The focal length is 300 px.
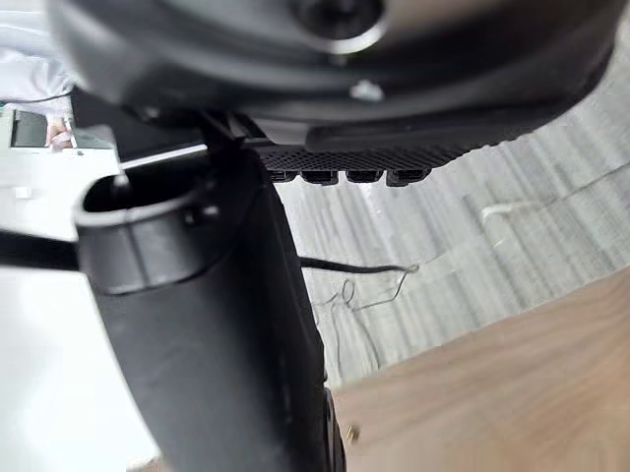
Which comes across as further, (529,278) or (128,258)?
(529,278)

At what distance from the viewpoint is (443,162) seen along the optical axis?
0.290 ft

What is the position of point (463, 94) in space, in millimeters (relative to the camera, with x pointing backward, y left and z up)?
(-40, -19, 20)

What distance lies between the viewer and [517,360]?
24.2 cm

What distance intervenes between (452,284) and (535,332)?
0.63 metres

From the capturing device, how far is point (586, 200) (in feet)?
1.90

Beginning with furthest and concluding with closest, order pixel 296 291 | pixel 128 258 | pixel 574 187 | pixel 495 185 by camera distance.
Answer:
pixel 495 185 > pixel 574 187 > pixel 296 291 > pixel 128 258

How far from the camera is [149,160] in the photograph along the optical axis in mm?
39

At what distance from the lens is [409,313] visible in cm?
102.9

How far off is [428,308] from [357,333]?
47.1 centimetres

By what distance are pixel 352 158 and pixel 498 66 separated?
0.04 metres

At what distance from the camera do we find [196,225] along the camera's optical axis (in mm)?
36

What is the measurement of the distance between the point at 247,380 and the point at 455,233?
886mm

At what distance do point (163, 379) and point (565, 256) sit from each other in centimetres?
78.6

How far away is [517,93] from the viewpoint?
4.1 centimetres

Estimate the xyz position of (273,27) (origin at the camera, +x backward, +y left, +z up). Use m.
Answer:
(-0.033, 0.005, 0.024)

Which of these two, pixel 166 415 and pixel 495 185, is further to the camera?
pixel 495 185

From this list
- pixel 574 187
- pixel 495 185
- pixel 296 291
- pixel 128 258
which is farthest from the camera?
pixel 495 185

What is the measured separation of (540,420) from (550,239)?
55.2cm

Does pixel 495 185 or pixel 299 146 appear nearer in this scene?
pixel 299 146

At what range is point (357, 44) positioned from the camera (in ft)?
0.12

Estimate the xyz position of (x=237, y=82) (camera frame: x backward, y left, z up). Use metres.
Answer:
(-0.037, 0.010, 0.020)

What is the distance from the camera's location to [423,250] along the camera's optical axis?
0.94 m
